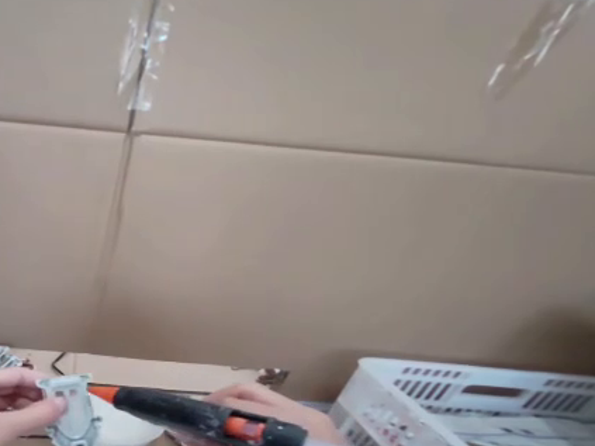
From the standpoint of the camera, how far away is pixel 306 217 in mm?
599

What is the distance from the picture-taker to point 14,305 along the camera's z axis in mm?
489

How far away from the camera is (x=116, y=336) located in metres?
0.554

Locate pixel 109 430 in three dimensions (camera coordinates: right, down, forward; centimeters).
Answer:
(-17.9, 30.2, 42.9)

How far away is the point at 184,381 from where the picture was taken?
71.1cm

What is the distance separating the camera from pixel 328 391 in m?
0.710

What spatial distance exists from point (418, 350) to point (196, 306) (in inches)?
12.68

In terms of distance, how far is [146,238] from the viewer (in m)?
0.529

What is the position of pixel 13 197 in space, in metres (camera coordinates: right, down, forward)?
(-0.294, -0.060, 0.460)

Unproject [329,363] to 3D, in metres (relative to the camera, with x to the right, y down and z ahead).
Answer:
(0.059, 0.259, 0.688)

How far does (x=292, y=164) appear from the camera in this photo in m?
0.566

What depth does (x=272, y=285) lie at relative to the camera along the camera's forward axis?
24.05 inches

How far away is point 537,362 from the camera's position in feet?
2.610
